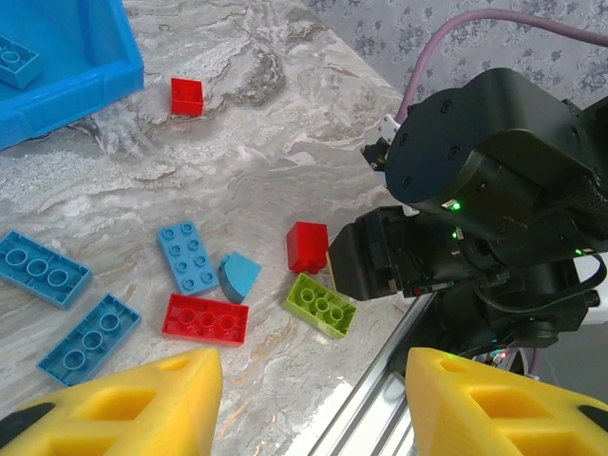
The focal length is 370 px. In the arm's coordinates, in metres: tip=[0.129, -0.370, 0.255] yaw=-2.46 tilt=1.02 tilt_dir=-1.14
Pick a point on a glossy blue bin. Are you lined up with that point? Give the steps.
Glossy blue bin: at (70, 89)
Going straight down, the gripper lands at: (199, 418)
Error right in the image ≈ -0.147 m
Error up in the image ≈ 0.238 m
Image right, in the arm's axes = (cos(yaw), sin(yaw)) = (cos(-2.46), sin(-2.46)) = (-0.777, -0.630)
Image up, in the arm's axes = (-sin(yaw), cos(yaw)) = (0.630, -0.777)
Move = error right × image right + error up × image up = -0.147 × (-0.777, -0.630) + 0.238 × (0.630, -0.777) = (0.264, -0.092) m
New position = tip + move = (0.129, -0.370) + (0.264, -0.092) = (0.393, -0.462) m
Distance to move = √(0.264² + (-0.092)²) = 0.280 m
Lined up (within 0.02 m)? 0.280 ≥ 0.02, so no
